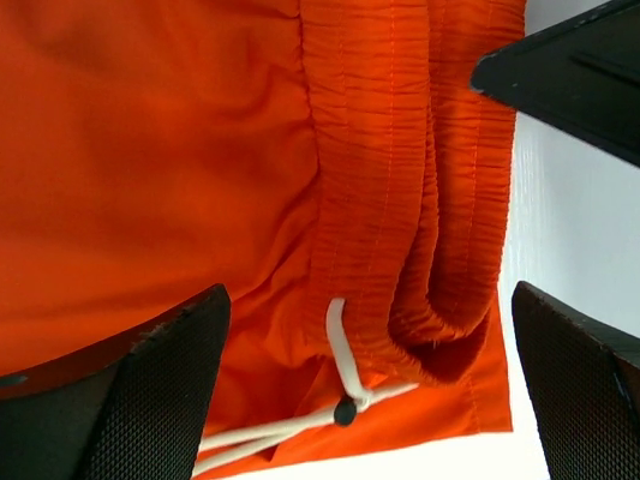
Prompt: Do I correct left or right to get aligned with the white drawstring?
Response: left

